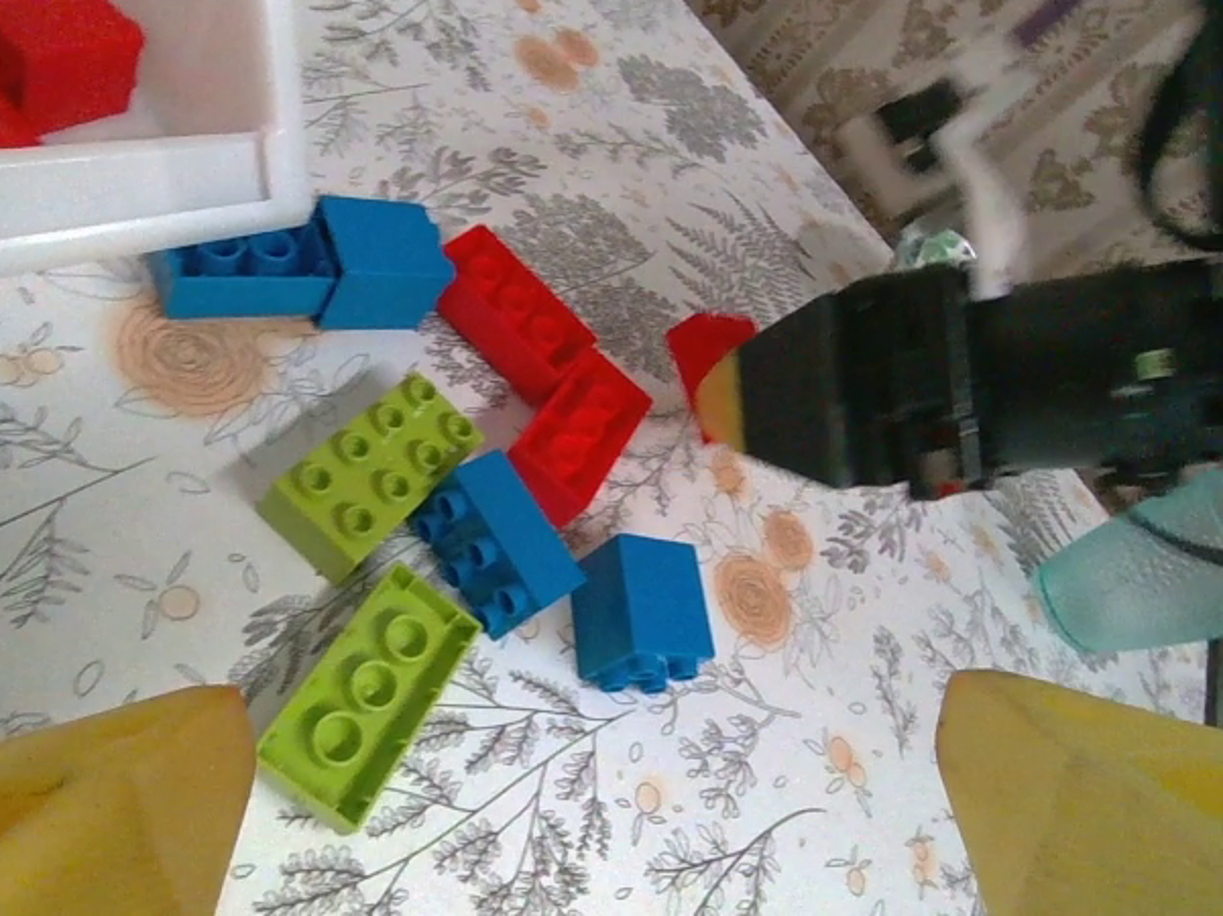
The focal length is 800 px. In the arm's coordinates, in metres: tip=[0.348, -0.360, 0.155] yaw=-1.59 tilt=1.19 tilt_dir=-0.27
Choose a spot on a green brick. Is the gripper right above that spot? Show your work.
Green brick: at (334, 748)
Going straight down, the gripper lands at: (291, 880)
Gap right in the picture ≈ 0.002 m
Gap up in the picture ≈ 0.029 m
Picture right, in the arm's axes = (cos(yaw), sin(yaw)) = (cos(-1.59), sin(-1.59)) = (-0.019, -1.000)
Picture up, in the arm's axes = (-sin(yaw), cos(yaw)) = (1.000, -0.019)
Move = gap right × picture right + gap up × picture up = 0.002 × (-0.019, -1.000) + 0.029 × (1.000, -0.019) = (0.029, -0.003) m
New position = tip + move = (0.348, -0.360) + (0.029, -0.003) = (0.377, -0.363) m
Length of the move = √(0.029² + (-0.003)²) = 0.029 m
Lined up (within 0.02 m)? 0.029 ≥ 0.02, so no
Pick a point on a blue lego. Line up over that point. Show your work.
Blue lego: at (511, 564)
Going straight down, the gripper lands at: (291, 880)
Gap right in the picture ≈ 0.037 m
Gap up in the picture ≈ 0.078 m
Picture right, in the arm's axes = (cos(yaw), sin(yaw)) = (cos(-1.59), sin(-1.59)) = (-0.019, -1.000)
Picture up, in the arm's axes = (-sin(yaw), cos(yaw)) = (1.000, -0.019)
Move = gap right × picture right + gap up × picture up = 0.037 × (-0.019, -1.000) + 0.078 × (1.000, -0.019) = (0.077, -0.038) m
New position = tip + move = (0.348, -0.360) + (0.077, -0.038) = (0.425, -0.398) m
Length of the move = √(0.077² + (-0.038)²) = 0.086 m
Lined up already (within 0.02 m)? 0.086 ≥ 0.02, so no
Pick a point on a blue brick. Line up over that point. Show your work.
Blue brick: at (397, 269)
Going straight down, the gripper lands at: (291, 880)
Gap right in the picture ≈ -0.013 m (as if seen from straight overhead; perspective puts the point's pixel right of the landing spot)
Gap up in the picture ≈ 0.168 m
Picture right, in the arm's axes = (cos(yaw), sin(yaw)) = (cos(-1.59), sin(-1.59)) = (-0.019, -1.000)
Picture up, in the arm's axes = (-sin(yaw), cos(yaw)) = (1.000, -0.019)
Move = gap right × picture right + gap up × picture up = -0.013 × (-0.019, -1.000) + 0.168 × (1.000, -0.019) = (0.168, 0.010) m
New position = tip + move = (0.348, -0.360) + (0.168, 0.010) = (0.516, -0.350) m
Length of the move = √(0.168² + 0.010²) = 0.168 m
Lined up already (within 0.02 m)? 0.168 ≥ 0.02, so no
